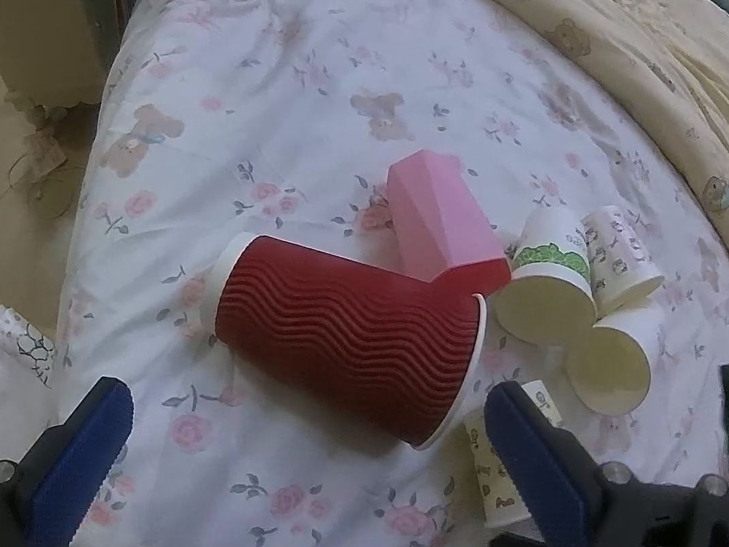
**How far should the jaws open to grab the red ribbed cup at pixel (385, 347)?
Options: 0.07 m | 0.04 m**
0.07 m

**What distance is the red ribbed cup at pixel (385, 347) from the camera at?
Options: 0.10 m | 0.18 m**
0.18 m

